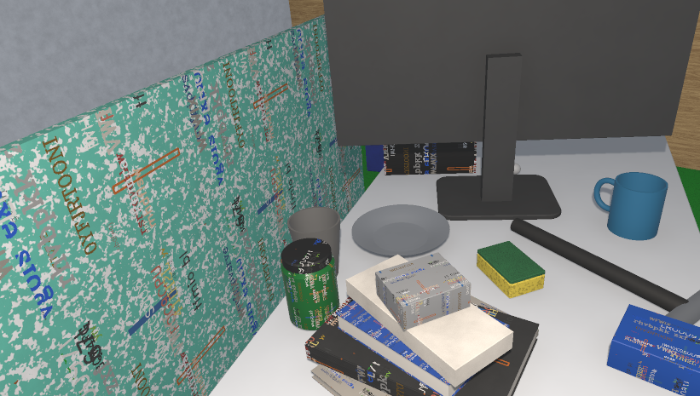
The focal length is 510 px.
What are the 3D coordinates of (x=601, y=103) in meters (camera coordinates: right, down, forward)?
(0.436, -0.164, 0.882)

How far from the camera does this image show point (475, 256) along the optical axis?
2.721 ft

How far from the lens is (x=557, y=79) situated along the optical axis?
2.862 ft

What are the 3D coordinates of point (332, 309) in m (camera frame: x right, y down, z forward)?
(-0.024, 0.152, 0.699)

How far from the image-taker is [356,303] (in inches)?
25.84

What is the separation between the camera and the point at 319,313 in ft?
2.258

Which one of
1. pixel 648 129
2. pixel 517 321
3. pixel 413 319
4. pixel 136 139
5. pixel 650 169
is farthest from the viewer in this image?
pixel 650 169

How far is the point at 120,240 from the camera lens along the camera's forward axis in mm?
775

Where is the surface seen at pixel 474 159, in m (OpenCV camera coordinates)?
(0.265, -0.082, 1.086)

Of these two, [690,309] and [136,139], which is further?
[136,139]

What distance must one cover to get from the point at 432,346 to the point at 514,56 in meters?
0.521

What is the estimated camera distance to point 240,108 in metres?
1.029

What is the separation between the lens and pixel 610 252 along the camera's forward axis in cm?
80.9

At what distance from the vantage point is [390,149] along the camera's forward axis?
1.097 meters

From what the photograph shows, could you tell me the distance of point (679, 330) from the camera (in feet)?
1.949

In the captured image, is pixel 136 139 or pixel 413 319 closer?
pixel 413 319

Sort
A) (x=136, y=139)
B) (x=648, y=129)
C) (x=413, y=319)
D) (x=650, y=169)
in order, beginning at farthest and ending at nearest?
(x=650, y=169) → (x=648, y=129) → (x=136, y=139) → (x=413, y=319)

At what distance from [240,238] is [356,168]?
670 millimetres

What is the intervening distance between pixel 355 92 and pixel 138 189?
40.2cm

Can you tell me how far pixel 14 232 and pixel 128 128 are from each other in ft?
0.716

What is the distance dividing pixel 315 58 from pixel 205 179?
0.521 m

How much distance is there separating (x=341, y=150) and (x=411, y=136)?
1.966 feet

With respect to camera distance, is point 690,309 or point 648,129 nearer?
point 690,309
